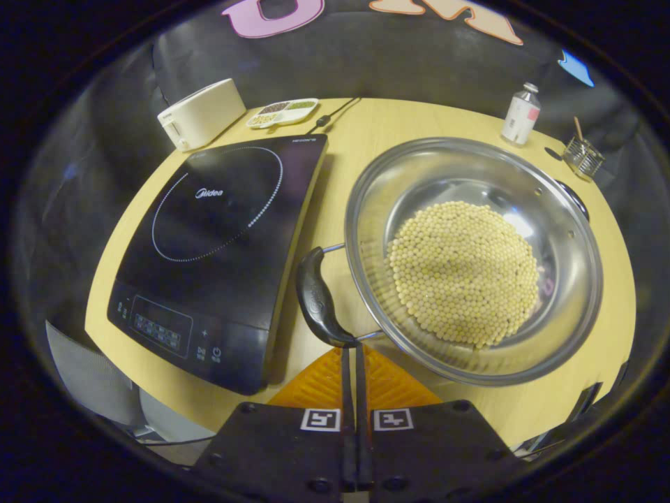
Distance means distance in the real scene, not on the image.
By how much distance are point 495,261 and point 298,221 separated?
0.217 m

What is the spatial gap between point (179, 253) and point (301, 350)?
175 mm

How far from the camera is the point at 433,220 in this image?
234 millimetres

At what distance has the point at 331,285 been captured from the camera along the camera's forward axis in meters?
0.226

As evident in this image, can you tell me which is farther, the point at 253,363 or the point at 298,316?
the point at 298,316

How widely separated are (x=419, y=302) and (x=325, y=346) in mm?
102

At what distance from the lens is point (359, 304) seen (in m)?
0.212

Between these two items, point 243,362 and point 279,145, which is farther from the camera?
point 279,145

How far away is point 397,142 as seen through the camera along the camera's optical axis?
1.108 ft

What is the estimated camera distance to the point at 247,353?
0.498ft

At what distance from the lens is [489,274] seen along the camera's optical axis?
19.8 centimetres

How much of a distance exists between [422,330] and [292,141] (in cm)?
30.8

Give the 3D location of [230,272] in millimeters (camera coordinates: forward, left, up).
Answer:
(188, 96, -21)

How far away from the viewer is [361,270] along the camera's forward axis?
0.151m

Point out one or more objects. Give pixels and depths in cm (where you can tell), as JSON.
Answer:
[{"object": "black induction cooktop", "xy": [217, 230], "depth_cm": 21.3}, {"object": "glass holder", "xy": [582, 157]}, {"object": "white toaster", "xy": [202, 113], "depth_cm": 34.1}, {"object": "wooden table", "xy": [384, 122], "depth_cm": 38.0}, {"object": "steel pot", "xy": [363, 209], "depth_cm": 19.1}, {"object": "small bottle", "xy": [519, 113]}]

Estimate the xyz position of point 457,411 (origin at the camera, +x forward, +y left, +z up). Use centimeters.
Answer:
(5.4, -4.5, -6.8)

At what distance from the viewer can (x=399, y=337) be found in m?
0.126
